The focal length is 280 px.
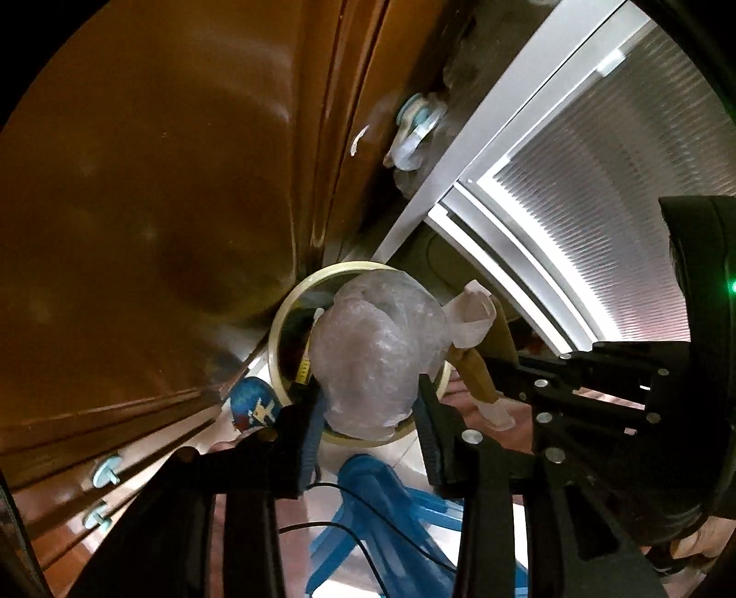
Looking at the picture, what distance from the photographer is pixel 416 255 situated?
0.37 m

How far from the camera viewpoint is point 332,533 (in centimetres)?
38.5

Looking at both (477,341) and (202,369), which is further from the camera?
(202,369)

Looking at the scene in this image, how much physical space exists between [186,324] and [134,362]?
0.149 ft

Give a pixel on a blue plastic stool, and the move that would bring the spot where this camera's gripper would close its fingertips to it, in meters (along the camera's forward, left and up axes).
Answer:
(382, 506), offset (0.273, -0.027, -0.299)

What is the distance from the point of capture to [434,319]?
5.13 inches

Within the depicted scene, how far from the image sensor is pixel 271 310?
34.2 centimetres

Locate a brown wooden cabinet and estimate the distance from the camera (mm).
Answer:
[161, 184], 65 mm

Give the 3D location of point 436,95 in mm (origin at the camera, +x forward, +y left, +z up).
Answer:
(178, -58, 178)

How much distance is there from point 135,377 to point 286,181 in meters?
0.15

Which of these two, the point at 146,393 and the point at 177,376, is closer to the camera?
the point at 146,393

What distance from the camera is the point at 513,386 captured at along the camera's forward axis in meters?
0.13

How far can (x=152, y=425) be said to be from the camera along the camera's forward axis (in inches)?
7.12

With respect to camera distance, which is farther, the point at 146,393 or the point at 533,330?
the point at 533,330

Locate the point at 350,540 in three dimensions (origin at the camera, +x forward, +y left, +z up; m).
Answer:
(0.356, 0.027, -0.380)

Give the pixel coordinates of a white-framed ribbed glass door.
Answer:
[598, 184]

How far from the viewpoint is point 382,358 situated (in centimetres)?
9.4

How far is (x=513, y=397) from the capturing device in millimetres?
129

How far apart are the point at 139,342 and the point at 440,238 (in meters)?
0.31

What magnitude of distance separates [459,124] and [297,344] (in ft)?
1.29
